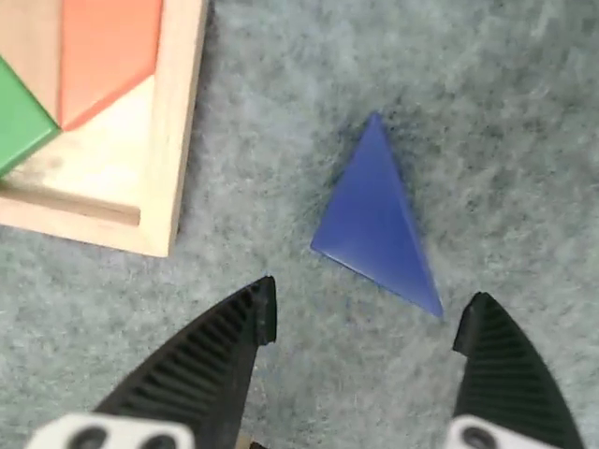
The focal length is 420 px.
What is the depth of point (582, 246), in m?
0.151
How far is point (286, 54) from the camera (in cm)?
12.7
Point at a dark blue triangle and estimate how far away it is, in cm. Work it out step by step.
Location: (376, 220)
Edges: (310, 246), (410, 214)
Size in pixels = √((410 − 310)² + (246 − 214)²) = 105 px
Physical size ≈ 3.3 cm
Distance = focal length × physical size / size in pixels = 420 × 3.3 / 105 = 13.2 cm
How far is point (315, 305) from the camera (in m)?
0.158
